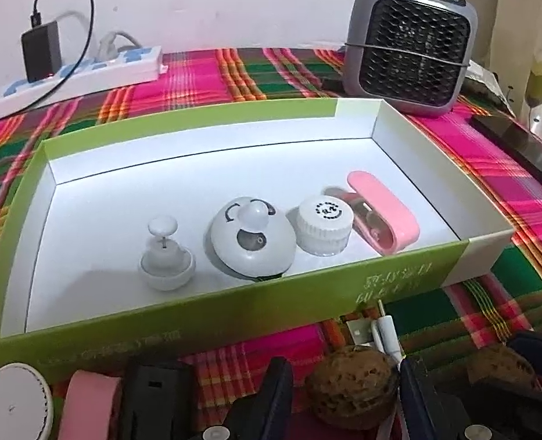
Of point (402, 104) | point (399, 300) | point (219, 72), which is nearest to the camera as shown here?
point (399, 300)

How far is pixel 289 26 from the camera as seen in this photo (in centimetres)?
48.4

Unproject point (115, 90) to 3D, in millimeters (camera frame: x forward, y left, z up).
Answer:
(349, 173, 144)

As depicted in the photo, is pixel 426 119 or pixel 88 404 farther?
pixel 426 119

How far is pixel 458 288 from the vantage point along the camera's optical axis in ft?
0.529

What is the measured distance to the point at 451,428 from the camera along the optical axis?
0.066 meters

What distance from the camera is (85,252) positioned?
172 millimetres

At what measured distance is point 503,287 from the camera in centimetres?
16.3

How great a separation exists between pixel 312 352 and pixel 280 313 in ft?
0.075

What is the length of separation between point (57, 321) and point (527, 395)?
0.191m

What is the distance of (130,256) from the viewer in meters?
0.171

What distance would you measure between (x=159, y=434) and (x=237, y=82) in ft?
1.145

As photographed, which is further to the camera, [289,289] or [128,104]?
[128,104]

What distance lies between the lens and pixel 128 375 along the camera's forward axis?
106mm

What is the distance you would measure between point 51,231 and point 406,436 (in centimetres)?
20.8

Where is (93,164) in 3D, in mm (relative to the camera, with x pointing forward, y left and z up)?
(217, 119, 40)

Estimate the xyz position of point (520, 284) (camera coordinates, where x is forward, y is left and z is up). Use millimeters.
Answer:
(165, -141, -33)

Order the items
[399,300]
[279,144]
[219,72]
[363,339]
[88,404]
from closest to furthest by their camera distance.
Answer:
[88,404] → [363,339] → [399,300] → [279,144] → [219,72]

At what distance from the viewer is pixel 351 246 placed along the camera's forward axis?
179 mm

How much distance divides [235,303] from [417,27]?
0.289 metres

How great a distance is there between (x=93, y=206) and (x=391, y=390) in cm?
18.9

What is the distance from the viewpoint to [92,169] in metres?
0.219

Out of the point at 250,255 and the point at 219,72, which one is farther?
the point at 219,72
